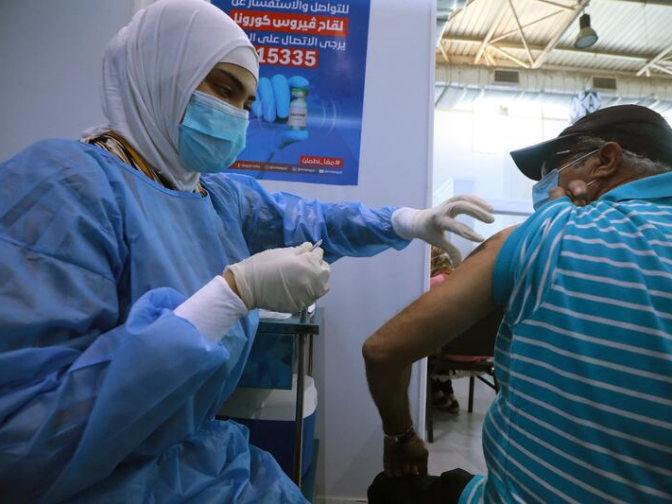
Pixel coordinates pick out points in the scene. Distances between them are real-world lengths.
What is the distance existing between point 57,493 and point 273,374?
1.95ft

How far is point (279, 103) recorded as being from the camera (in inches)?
64.6

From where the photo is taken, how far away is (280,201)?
1179 mm

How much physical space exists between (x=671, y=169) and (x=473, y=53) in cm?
520

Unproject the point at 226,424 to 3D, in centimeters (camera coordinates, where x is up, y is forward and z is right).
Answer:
(-40, 85, -25)

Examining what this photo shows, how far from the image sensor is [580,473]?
48 cm

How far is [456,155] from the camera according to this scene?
613cm

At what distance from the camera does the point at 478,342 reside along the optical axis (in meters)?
2.05

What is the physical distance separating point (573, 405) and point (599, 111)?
2.30 feet

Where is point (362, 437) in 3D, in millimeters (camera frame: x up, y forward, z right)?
(-811, 1581, 118)

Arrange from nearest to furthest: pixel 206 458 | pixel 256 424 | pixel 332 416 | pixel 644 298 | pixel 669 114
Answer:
pixel 644 298 → pixel 206 458 → pixel 256 424 → pixel 332 416 → pixel 669 114

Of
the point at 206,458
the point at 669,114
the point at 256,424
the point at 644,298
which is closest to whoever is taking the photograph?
the point at 644,298

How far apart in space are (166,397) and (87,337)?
0.53ft

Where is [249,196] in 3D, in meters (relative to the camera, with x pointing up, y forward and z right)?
(0.17, 1.13, -0.26)

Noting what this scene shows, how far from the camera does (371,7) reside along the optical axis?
1653 mm

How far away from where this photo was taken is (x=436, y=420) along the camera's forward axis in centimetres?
251

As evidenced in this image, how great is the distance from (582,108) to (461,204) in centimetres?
356

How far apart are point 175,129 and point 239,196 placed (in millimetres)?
301

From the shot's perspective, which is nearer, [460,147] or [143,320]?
[143,320]

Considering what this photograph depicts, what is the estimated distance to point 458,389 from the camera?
350cm

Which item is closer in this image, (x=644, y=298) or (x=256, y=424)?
(x=644, y=298)

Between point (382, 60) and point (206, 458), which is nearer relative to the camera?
point (206, 458)

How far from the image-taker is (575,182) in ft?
2.67
